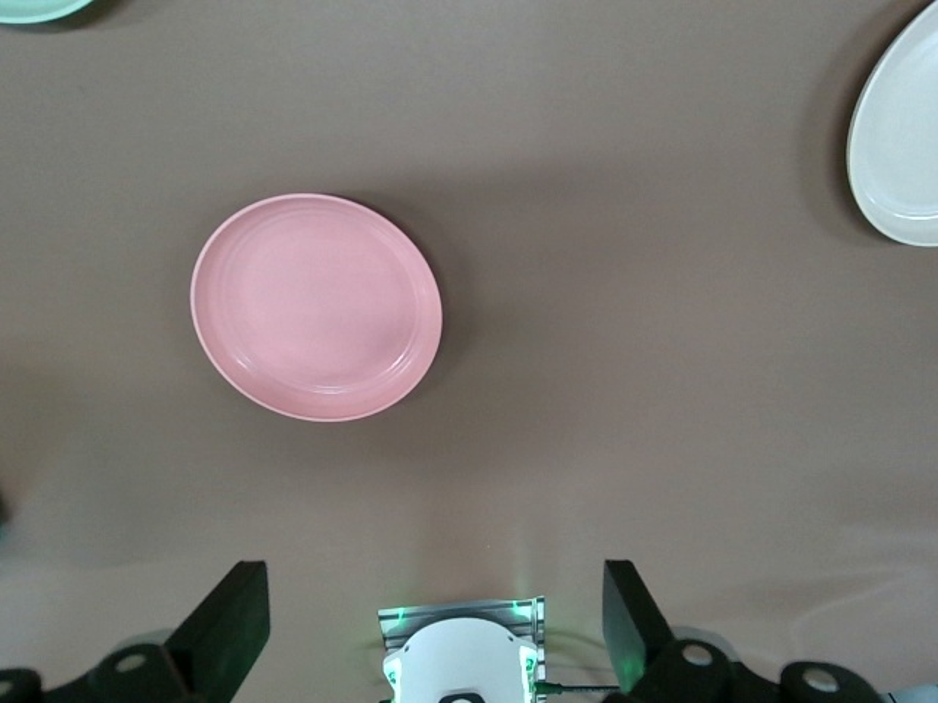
Prompt: Before the grasp: does the pink plate at (317, 314) fit within a 30 centimetres grip aperture?
[A] Yes [B] No
Response: A

